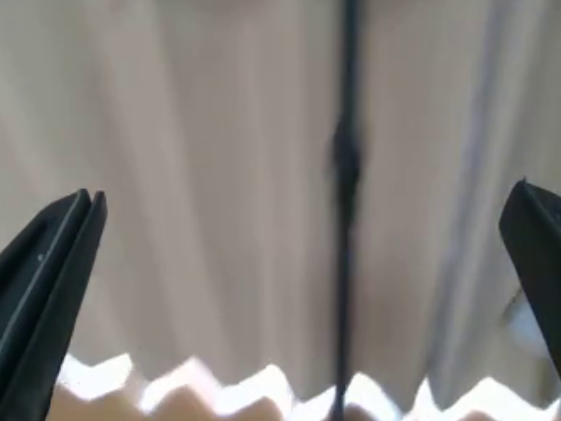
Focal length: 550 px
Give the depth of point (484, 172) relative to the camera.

It's about 76.7 centimeters away.

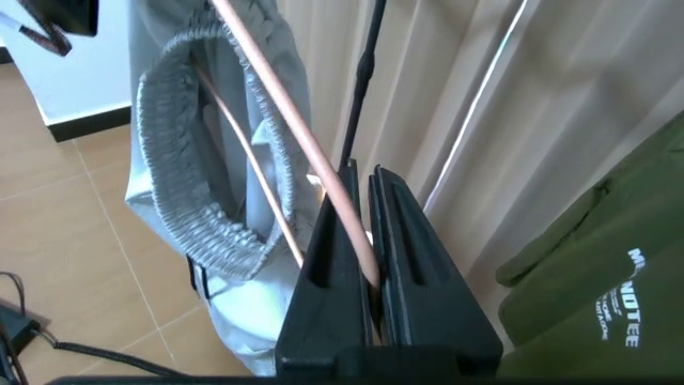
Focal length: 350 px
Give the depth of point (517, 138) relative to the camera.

It's about 77.5 centimeters away.

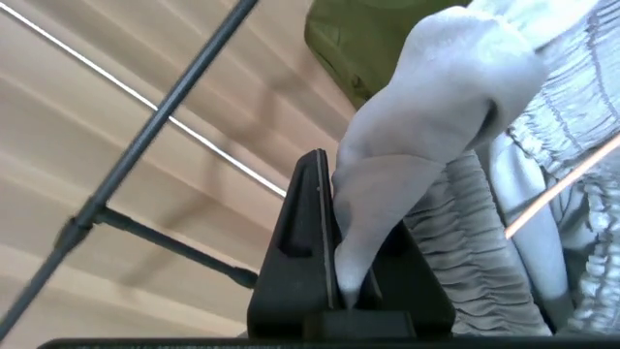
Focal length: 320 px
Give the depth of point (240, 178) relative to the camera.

It's about 80.5 centimeters away.

